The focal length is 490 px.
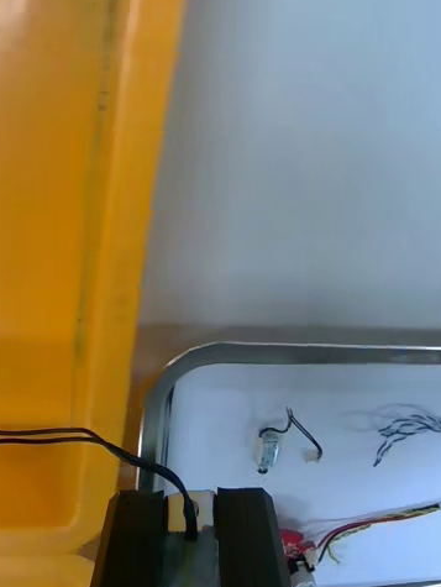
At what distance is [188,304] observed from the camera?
0.261 meters

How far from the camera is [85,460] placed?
204 millimetres

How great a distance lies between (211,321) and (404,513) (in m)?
0.222

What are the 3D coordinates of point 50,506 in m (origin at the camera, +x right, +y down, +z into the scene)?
(-0.079, 0.099, 0.224)

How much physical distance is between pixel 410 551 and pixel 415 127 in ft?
1.036

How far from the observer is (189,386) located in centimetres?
27.7

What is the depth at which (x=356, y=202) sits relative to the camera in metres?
0.261

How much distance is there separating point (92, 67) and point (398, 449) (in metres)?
0.299

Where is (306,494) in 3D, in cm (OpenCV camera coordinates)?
(5.8, 13.6, 33.3)

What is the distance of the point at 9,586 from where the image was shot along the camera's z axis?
30.6 cm

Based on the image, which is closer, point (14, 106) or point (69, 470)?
point (14, 106)

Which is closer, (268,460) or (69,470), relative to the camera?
(69,470)

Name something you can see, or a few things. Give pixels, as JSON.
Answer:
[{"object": "black cable", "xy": [24, 434]}]

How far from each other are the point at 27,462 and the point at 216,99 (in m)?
0.203

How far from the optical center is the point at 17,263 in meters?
0.230

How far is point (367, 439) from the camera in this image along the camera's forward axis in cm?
32.6

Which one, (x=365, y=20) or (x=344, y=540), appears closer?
(x=365, y=20)

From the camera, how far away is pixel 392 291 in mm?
288
